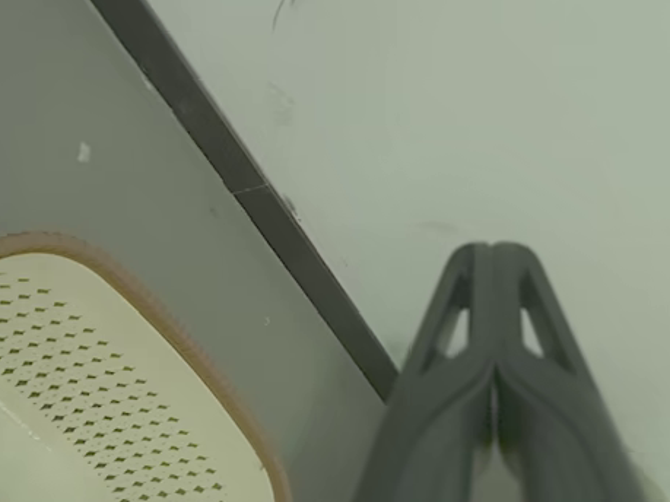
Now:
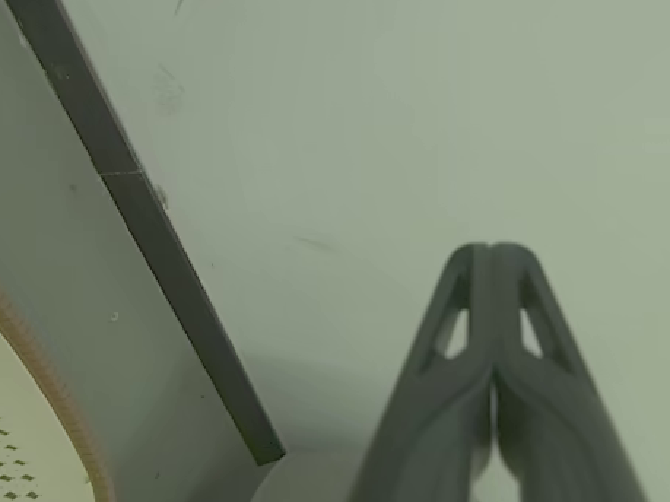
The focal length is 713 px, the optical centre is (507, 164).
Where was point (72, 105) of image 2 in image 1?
[198, 134]
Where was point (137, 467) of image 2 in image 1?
[308, 457]
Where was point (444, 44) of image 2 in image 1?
[526, 14]
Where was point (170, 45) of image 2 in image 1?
[273, 63]
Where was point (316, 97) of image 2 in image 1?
[413, 87]
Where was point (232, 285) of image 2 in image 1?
[367, 279]
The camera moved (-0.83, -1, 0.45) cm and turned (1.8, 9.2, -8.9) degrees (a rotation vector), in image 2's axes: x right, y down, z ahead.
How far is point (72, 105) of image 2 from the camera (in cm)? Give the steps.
In image 1: (198, 134)
Lens distortion: too large to triangulate
Depth by eye: about 61.0 cm
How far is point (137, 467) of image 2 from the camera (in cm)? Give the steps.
In image 1: (308, 457)
Lens distortion: too large to triangulate
Depth by eye: about 66.9 cm
